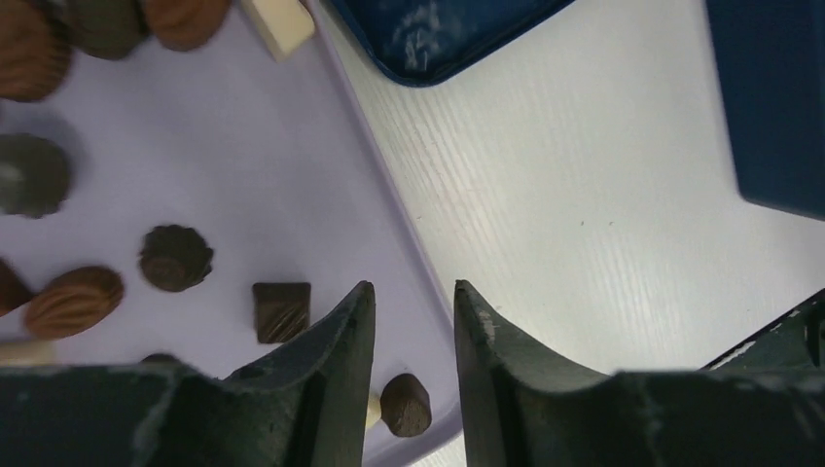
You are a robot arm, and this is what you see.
Q1. How deep is the lilac tray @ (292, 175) relative to the fingertips, in the gripper's pointing direction? Give it in inches.
A1. 2.4

Q2. Please estimate the fingertips' distance from the chocolate. Give it in inches.
A2. 4.1

Q3. Need the left-right offset of the lilac tray wrt the fingertips. Give it in inches. Use signs: + is right.
A3. -2.2

